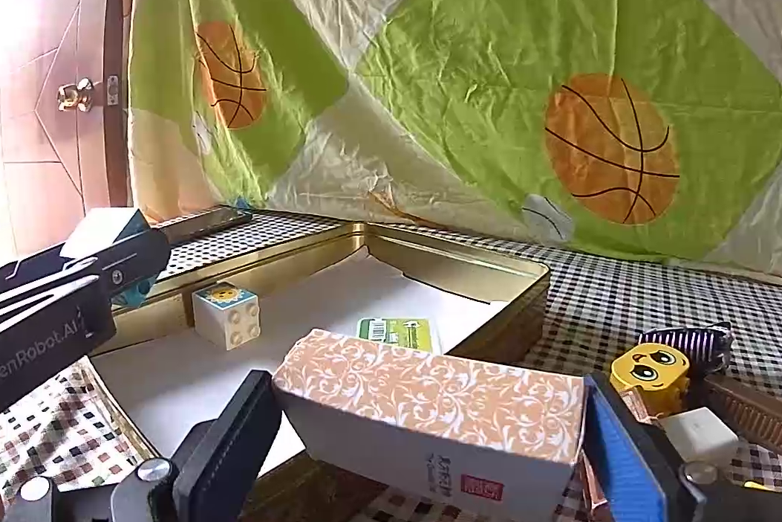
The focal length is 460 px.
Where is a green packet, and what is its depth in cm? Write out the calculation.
Location: (402, 331)
Edges: (357, 324), (431, 336)
Size in pixels = sqrt((431 - 357)^2 + (336 - 324)^2) = 75 px
Physical size ≈ 4.6 cm
Distance = focal length * physical size / size in pixels = 460 * 4.6 / 75 = 28.2 cm
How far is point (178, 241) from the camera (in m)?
0.50
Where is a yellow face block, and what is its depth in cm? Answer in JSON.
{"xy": [650, 375], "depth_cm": 22.8}
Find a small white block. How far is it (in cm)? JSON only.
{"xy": [706, 431], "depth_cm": 19.1}
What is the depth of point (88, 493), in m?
0.06
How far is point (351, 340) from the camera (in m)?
0.12
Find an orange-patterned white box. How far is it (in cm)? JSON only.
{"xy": [435, 420], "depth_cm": 9.8}
